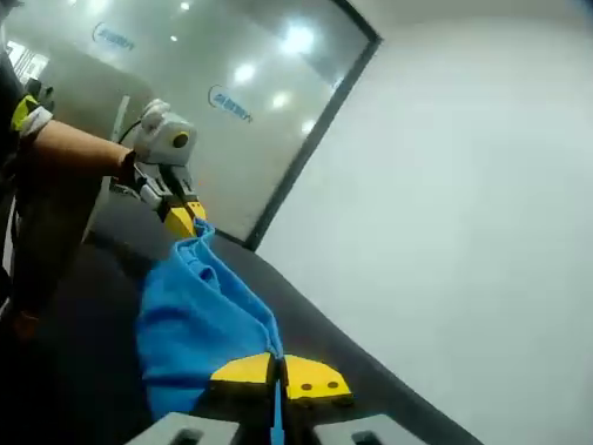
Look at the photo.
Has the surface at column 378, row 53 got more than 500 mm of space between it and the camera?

Yes

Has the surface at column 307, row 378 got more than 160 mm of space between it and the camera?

No

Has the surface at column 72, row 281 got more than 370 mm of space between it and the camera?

No

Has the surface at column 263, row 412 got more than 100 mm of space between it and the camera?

No

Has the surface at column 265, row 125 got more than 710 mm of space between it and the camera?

Yes

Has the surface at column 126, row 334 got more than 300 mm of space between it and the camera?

No

